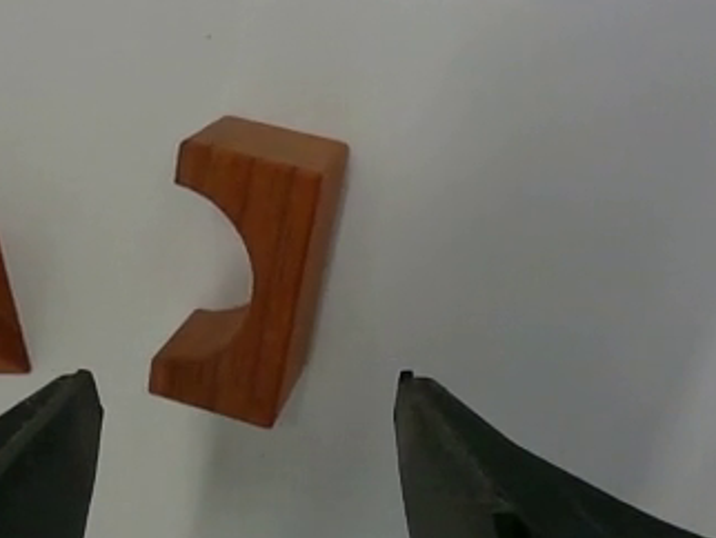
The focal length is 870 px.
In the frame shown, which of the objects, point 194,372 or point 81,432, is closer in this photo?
point 81,432

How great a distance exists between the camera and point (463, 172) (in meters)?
0.192

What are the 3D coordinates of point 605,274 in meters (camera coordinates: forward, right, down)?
(0.195, 0.053, 0.001)

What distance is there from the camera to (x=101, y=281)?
0.218 metres

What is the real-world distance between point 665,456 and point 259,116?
0.122 metres

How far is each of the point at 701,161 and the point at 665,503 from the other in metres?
0.082

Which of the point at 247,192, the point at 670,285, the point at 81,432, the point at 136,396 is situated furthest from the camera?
the point at 136,396

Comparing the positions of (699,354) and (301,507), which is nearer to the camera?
(699,354)

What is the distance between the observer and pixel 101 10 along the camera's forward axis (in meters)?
0.194

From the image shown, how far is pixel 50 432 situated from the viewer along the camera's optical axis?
11.7 centimetres

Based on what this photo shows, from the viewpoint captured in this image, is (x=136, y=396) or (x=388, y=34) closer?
(x=388, y=34)

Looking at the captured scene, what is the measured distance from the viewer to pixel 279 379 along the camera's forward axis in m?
0.185

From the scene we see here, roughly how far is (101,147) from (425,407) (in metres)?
0.117

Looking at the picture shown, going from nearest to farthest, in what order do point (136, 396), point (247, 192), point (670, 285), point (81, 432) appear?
point (81, 432), point (247, 192), point (670, 285), point (136, 396)

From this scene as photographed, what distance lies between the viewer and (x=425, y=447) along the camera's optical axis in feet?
0.411

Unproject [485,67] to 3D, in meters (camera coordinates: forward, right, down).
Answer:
(0.184, 0.026, -0.042)

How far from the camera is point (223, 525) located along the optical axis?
0.237m

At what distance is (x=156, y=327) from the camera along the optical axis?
0.220 meters

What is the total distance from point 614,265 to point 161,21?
0.372 ft

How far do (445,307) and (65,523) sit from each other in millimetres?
105

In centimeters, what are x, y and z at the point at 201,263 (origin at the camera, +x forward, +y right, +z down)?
(21.1, -3.9, -0.1)

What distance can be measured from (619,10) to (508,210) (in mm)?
46

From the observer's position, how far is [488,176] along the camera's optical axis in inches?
7.56
